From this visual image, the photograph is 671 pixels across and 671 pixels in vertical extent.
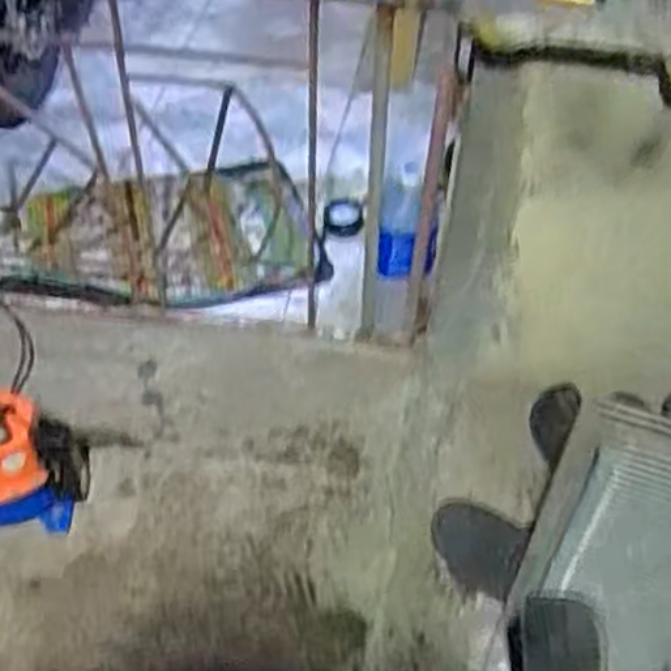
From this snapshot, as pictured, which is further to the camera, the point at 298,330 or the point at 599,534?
the point at 298,330

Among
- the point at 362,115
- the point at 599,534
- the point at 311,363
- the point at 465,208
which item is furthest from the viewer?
the point at 362,115

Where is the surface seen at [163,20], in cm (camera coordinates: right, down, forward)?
(-40.4, -72.7, 228.4)

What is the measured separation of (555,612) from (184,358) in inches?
35.53

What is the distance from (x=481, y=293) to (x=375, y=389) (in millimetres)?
261

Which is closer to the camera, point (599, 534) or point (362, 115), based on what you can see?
point (599, 534)

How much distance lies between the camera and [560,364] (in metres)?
1.466

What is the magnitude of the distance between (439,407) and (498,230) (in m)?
0.310

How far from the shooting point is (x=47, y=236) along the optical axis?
1575 millimetres

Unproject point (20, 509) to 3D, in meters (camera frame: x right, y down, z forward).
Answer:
(-0.464, 0.257, 1.322)

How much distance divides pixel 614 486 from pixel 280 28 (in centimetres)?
174.7

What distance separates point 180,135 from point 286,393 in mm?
619

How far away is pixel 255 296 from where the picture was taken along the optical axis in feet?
5.366

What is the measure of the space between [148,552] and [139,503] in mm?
94

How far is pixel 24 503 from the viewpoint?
4.327ft

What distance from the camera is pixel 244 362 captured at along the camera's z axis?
1.571 metres

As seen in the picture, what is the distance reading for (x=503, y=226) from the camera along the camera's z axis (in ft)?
4.262

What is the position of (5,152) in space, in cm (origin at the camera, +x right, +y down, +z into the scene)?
(-66.8, -36.2, 193.0)

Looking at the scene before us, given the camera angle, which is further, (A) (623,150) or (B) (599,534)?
(A) (623,150)

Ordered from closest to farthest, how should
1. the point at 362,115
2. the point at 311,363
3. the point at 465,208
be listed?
the point at 465,208 < the point at 311,363 < the point at 362,115

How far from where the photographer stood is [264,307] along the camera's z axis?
5.372ft

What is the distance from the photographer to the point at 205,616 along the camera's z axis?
1.272 meters

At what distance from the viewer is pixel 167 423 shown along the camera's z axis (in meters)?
1.487
